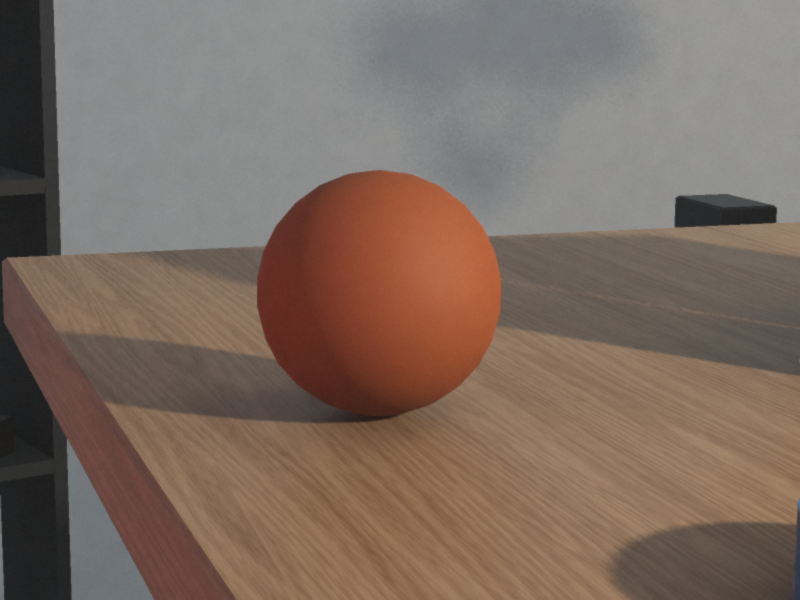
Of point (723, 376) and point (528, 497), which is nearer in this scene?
point (528, 497)

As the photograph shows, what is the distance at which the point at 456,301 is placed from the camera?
0.427 metres

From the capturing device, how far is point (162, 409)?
46.0 cm

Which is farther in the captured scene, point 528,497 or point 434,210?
point 434,210

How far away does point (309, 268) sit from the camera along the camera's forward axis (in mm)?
426

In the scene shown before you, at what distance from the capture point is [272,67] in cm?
405.1

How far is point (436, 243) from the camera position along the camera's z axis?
42.6 centimetres

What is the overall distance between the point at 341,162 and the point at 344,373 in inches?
143.77

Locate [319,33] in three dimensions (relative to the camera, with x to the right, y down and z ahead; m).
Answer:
(-0.194, -0.644, 4.012)

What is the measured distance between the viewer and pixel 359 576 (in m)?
0.334

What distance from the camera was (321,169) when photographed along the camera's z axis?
160.41 inches

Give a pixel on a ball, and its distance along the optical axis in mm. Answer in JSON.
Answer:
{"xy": [378, 293], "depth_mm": 420}

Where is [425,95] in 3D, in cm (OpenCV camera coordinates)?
(6.1, -49.1, 399.0)

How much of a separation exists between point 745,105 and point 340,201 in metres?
3.537

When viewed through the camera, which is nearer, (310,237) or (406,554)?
(406,554)

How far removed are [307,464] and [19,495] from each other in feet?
5.065

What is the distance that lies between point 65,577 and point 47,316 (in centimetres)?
129.2

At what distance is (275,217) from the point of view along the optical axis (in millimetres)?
4120
